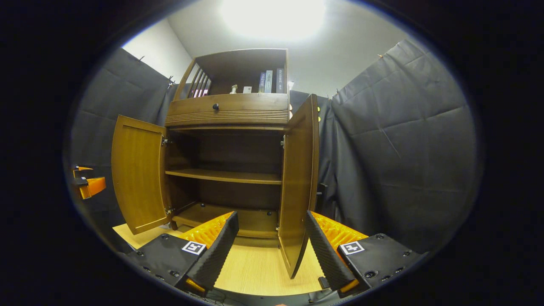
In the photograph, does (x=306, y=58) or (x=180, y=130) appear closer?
(x=180, y=130)

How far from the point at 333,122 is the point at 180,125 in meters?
1.376

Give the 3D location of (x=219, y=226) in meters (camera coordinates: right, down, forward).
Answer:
(-0.048, 0.073, 0.103)

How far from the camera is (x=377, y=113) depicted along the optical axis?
0.653 m

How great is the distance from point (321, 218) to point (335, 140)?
130.8 cm

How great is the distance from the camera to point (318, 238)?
9.2 cm

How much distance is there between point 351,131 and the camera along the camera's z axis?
982mm

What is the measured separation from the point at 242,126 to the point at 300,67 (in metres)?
1.392

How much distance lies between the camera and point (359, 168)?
879 mm

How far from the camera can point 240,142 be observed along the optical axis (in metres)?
0.805

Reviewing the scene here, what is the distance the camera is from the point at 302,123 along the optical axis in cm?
27.1

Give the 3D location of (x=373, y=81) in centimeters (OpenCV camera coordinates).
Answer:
(72.1, -60.9, 63.3)

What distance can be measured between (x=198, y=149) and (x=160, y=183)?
0.401 metres

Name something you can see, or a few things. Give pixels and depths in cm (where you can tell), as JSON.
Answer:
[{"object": "drawer", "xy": [227, 109], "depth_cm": 48.3}, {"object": "pale wooden floor", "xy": [255, 267]}, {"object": "shoe cabinet", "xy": [225, 169]}]

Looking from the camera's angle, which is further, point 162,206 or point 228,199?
point 228,199

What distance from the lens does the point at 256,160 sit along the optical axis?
0.810 meters

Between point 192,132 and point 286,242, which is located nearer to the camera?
point 286,242

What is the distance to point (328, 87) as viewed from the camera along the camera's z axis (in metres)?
1.364
